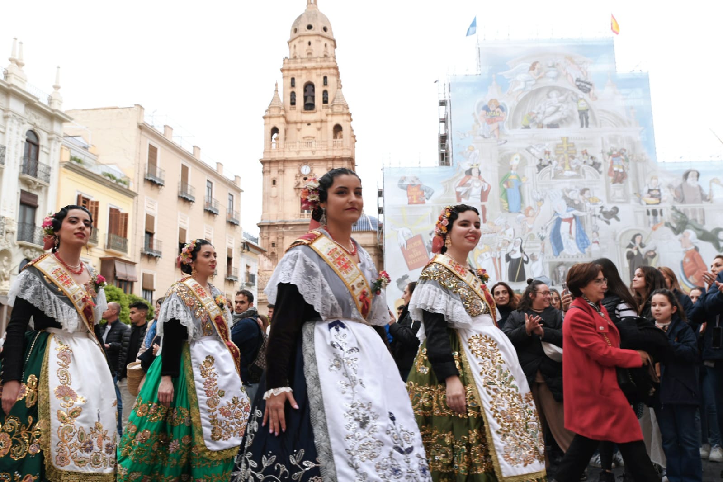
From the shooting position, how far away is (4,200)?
64.9 ft

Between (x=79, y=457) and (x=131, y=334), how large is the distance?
14.9 ft

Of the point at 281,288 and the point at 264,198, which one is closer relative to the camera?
the point at 281,288

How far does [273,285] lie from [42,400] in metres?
1.76

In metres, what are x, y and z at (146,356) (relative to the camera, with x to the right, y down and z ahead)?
(-1.66, 0.89, 4.98)

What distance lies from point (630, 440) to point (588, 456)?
303 mm

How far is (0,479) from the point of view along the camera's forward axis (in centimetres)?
335

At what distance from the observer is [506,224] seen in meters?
25.8

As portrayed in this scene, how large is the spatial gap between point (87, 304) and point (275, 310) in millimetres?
1808

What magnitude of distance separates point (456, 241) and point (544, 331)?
2056 mm

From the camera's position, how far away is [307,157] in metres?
45.4

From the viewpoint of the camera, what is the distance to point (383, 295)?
9.66 ft

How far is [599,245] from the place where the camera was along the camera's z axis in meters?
26.1

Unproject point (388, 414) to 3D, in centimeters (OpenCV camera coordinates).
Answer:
(10, 66, 244)

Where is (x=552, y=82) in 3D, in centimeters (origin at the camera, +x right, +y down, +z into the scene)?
(816, -680, 2759)

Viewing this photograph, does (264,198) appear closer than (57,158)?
No

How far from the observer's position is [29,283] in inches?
145

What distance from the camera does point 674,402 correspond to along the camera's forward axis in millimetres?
4664

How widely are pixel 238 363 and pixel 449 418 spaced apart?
6.09ft

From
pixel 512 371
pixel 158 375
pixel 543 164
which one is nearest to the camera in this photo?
pixel 512 371

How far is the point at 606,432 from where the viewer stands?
152 inches

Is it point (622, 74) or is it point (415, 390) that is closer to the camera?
point (415, 390)

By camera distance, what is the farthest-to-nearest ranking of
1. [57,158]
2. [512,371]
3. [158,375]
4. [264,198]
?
[264,198] → [57,158] → [158,375] → [512,371]
